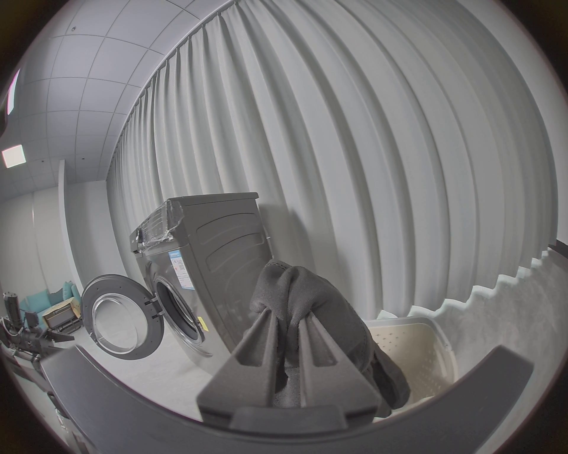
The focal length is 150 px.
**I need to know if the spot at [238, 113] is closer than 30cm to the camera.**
No.

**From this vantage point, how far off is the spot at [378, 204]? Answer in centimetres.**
64.3

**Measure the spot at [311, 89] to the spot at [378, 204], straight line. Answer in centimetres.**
64.7

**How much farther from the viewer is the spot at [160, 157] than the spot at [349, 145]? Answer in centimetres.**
52.1

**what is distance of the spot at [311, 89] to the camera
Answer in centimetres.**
59.0

